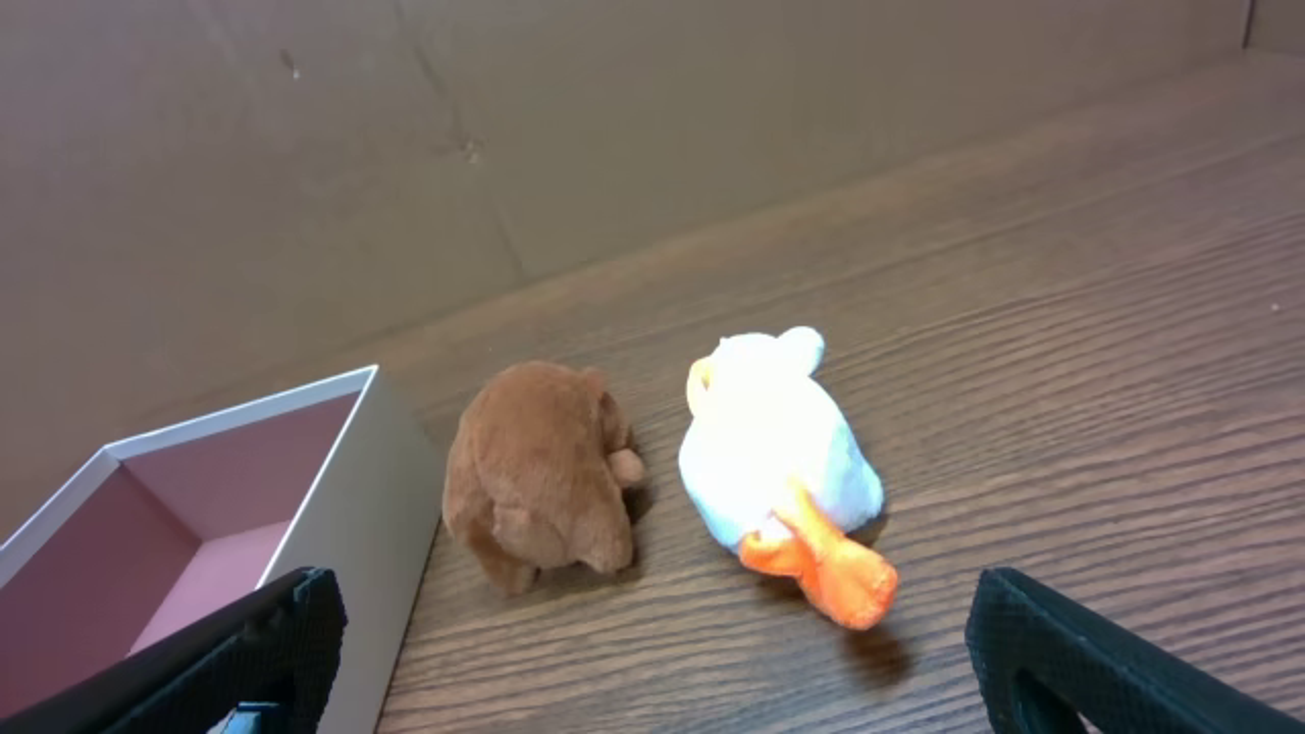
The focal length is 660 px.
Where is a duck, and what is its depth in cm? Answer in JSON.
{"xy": [777, 472], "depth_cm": 26.1}
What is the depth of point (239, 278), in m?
0.609
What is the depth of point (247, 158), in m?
0.552
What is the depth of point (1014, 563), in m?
0.257
